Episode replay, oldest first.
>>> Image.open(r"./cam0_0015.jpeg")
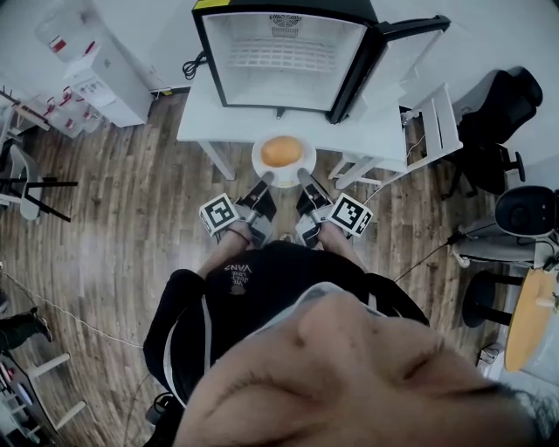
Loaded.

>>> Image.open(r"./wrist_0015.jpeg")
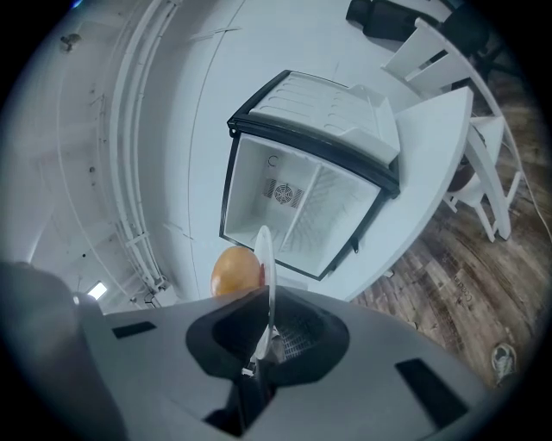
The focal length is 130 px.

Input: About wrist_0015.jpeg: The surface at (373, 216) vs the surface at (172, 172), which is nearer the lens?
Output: The surface at (373, 216) is closer to the camera.
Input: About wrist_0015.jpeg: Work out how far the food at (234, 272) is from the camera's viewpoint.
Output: It's 13.7 cm away.
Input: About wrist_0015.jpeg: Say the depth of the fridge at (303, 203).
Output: Maybe 41.1 cm.
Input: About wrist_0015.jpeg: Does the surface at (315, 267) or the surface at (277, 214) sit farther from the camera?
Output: The surface at (277, 214) is further.
